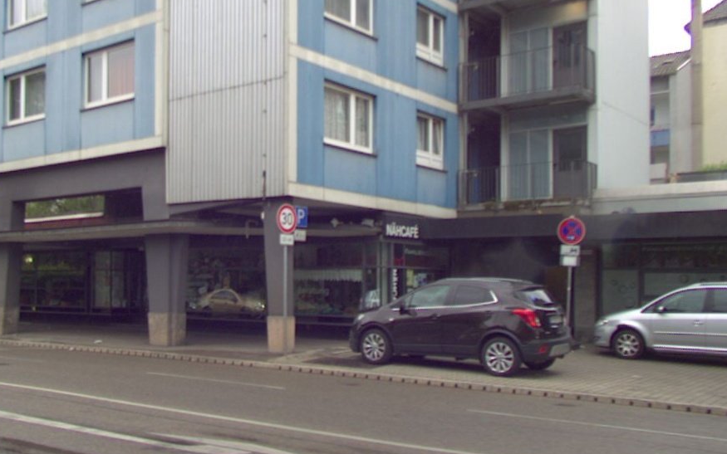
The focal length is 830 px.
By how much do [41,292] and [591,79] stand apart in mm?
19086

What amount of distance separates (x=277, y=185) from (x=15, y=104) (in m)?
10.7

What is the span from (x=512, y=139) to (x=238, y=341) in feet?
31.1

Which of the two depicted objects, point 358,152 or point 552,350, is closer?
point 552,350

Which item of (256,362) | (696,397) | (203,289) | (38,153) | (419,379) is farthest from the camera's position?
(203,289)

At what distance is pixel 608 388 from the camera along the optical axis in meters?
13.5

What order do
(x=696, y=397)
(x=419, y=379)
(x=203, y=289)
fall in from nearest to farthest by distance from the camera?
(x=696, y=397), (x=419, y=379), (x=203, y=289)

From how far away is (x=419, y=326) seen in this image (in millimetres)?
15646

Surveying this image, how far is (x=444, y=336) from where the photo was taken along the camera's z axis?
15220 millimetres

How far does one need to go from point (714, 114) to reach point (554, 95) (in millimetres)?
29105

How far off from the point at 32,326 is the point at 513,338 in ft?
65.1

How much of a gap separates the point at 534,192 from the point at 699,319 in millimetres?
7054

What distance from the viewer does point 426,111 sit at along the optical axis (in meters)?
22.3

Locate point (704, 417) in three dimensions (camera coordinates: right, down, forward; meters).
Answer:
(4.36, 2.41, 11.40)

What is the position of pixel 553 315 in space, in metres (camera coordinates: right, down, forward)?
(3.19, 1.49, 14.76)

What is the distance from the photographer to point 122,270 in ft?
88.2

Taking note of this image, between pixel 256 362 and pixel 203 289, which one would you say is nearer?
pixel 256 362

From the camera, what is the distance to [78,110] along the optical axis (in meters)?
21.0

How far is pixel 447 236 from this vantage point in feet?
71.0

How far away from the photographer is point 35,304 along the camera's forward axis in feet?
109

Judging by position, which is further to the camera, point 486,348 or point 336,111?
point 336,111

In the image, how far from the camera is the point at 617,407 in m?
12.2

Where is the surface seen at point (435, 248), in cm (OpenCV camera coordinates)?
(197, 60, 2395)
